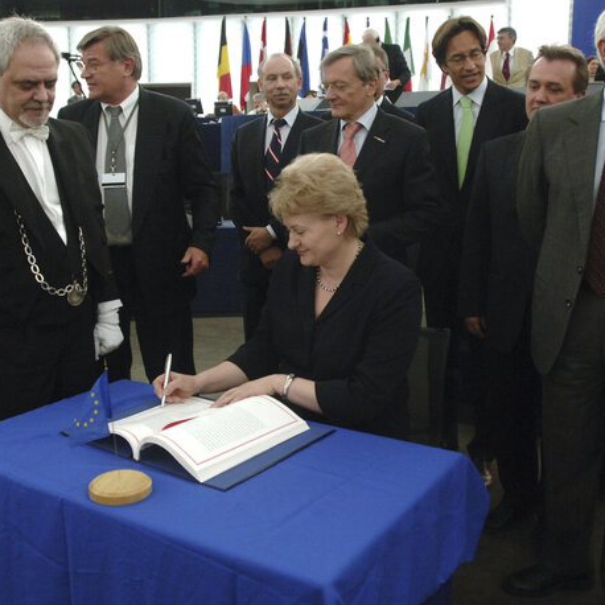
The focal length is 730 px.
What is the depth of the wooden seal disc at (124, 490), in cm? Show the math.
Edges: (87, 491), (152, 484)
Actual span: about 12.4 cm
Span in pixels = sqrt((152 - 87)^2 + (491 - 484)^2) = 65 px
Depth = focal length * actual span / span in pixels = 730 * 12.4 / 65 = 139.3 cm
